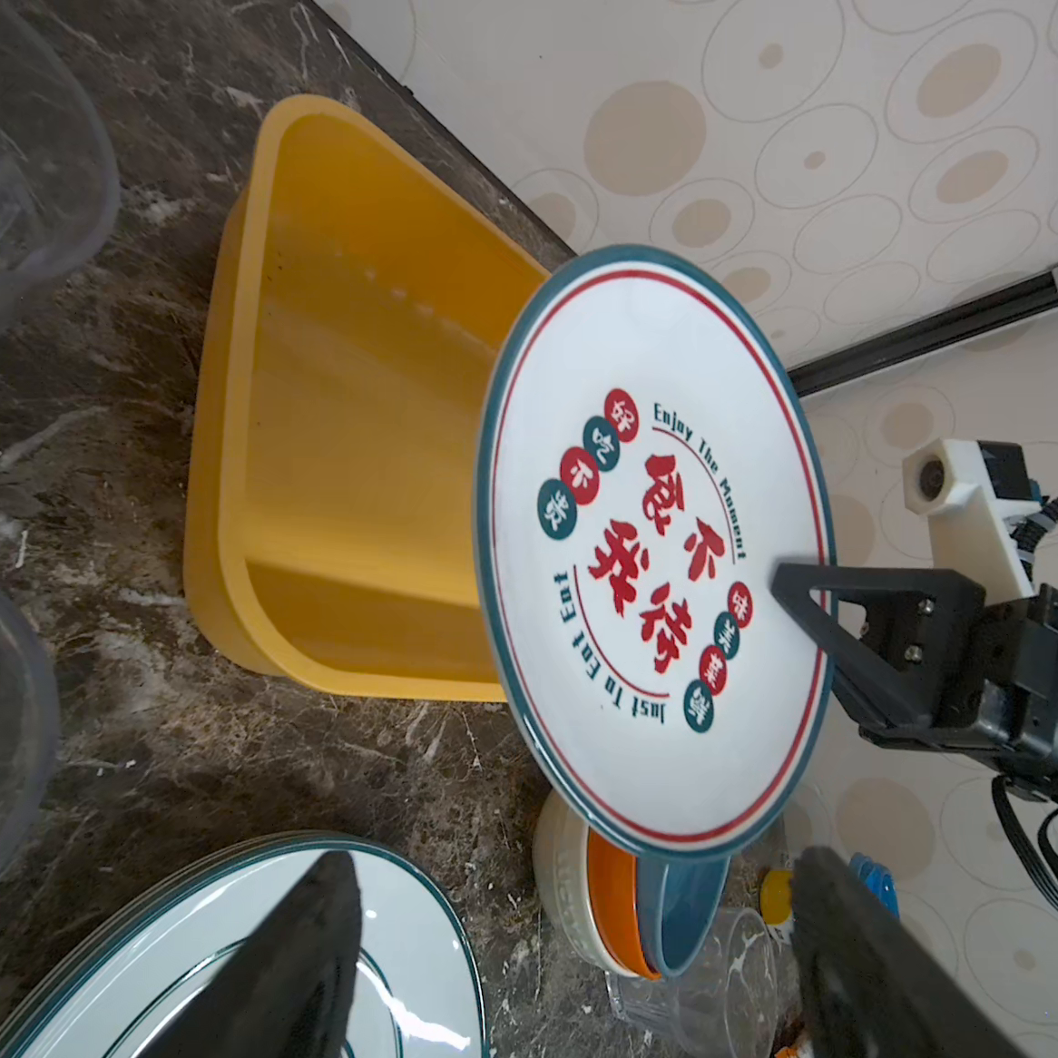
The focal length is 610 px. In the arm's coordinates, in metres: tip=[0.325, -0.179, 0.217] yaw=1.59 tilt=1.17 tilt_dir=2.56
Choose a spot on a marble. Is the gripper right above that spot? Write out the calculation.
Marble: pixel (22, 463)
Going straight down, the gripper lands at: (77, 851)
Gap right in the picture ≈ -0.048 m
Gap up in the picture ≈ 0.119 m
Picture right, in the arm's axes = (cos(yaw), sin(yaw)) = (cos(1.59), sin(1.59)) = (-0.019, 1.000)
Picture up, in the arm's axes = (-sin(yaw), cos(yaw)) = (-1.000, -0.019)
Move = gap right · picture right + gap up · picture up = -0.048 · (-0.019, 1.000) + 0.119 · (-1.000, -0.019) = (-0.118, -0.050) m
Target = tip + move = (0.325, -0.179) + (-0.118, -0.050) = (0.207, -0.229) m
Distance to move = √((-0.118)² + (-0.050)²) = 0.128 m
Lined up (within 0.02 m)? 0.128 ≥ 0.02, so no
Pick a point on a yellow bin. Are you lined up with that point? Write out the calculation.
Yellow bin: pixel (373, 289)
Going straight down, the gripper lands at: (77, 851)
Gap right in the picture ≈ 0.065 m
Gap up in the picture ≈ 0.266 m
Picture right, in the arm's axes = (cos(yaw), sin(yaw)) = (cos(1.59), sin(1.59)) = (-0.019, 1.000)
Picture up, in the arm's axes = (-sin(yaw), cos(yaw)) = (-1.000, -0.019)
Move = gap right · picture right + gap up · picture up = 0.065 · (-0.019, 1.000) + 0.266 · (-1.000, -0.019) = (-0.267, 0.060) m
Target = tip + move = (0.325, -0.179) + (-0.267, 0.060) = (0.058, -0.119) m
Distance to move = √((-0.267)² + 0.060²) = 0.274 m
Lined up (within 0.02 m)? 0.274 ≥ 0.02, so no
